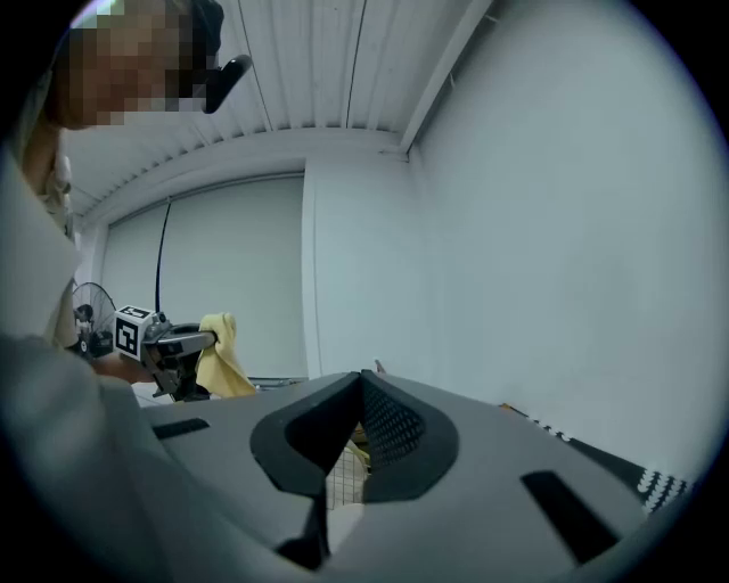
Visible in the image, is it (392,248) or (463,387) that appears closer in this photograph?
(463,387)

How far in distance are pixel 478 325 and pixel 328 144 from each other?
1.94m

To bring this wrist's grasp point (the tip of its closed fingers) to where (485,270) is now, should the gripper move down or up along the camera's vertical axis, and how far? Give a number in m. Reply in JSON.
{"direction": "up", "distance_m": 0.152}

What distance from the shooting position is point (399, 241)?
141.9 cm

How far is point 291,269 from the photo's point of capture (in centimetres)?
147.3

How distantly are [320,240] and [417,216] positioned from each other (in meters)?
0.88

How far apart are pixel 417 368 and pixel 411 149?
2060mm

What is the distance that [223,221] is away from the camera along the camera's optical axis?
141.7 cm

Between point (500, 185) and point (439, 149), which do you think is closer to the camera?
point (500, 185)

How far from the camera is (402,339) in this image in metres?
1.38

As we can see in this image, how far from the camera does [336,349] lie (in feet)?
4.35

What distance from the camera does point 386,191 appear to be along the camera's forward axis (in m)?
1.44

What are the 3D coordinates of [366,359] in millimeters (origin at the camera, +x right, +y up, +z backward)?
(11, -585, -1347)

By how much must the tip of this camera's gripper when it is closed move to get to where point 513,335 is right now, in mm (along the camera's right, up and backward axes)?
(751, -186, -586)

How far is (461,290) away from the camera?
1.08m

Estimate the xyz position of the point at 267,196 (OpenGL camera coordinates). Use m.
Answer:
(-0.985, 0.922, -1.487)

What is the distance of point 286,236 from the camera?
148.6 cm

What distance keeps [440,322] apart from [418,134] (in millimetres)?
1791

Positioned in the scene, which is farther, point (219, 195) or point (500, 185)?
point (219, 195)

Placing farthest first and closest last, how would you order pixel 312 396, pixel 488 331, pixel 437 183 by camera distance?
1. pixel 437 183
2. pixel 488 331
3. pixel 312 396

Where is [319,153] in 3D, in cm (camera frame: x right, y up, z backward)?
(-43.0, 127.9, -136.7)

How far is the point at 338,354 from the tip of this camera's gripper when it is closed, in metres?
1.33

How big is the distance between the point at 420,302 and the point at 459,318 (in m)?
0.37

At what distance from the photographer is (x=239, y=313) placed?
1393mm

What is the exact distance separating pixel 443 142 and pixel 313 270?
1.44 metres

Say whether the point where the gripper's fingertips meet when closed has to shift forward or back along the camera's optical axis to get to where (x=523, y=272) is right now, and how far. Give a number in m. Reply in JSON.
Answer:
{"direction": "forward", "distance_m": 0.529}

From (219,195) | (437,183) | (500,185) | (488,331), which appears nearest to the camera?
(500,185)
